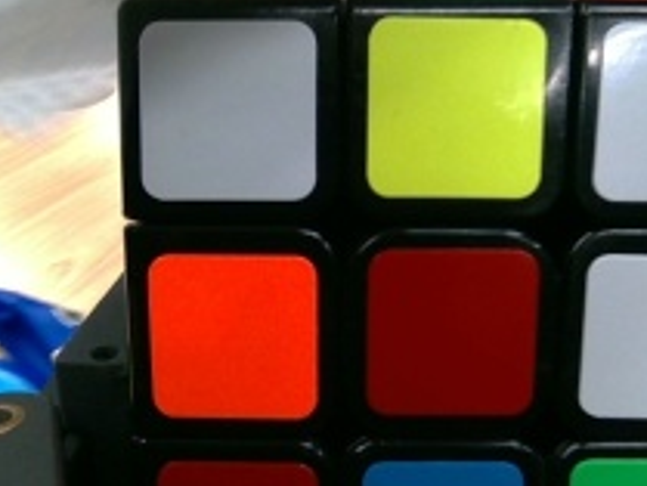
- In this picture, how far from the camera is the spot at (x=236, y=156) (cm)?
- Somewhere near 6.8 cm.
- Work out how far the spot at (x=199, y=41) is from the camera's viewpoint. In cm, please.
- About 6.6 cm.
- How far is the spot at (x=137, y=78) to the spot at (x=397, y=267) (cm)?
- About 3.2 cm, straight-line.
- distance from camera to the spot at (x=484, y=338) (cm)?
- Roughly 6.8 cm.
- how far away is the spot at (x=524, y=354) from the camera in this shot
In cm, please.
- 6.8 cm, roughly.
